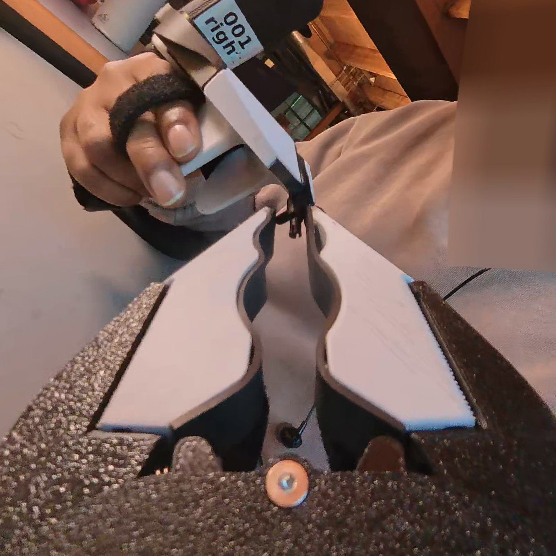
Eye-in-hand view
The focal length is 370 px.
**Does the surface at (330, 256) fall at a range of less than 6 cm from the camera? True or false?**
False.

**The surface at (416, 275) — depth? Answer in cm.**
Approximately 25.4 cm.

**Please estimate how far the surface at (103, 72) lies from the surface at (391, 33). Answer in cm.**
Approximately 475.0 cm.

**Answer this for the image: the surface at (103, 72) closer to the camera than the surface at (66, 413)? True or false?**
False.

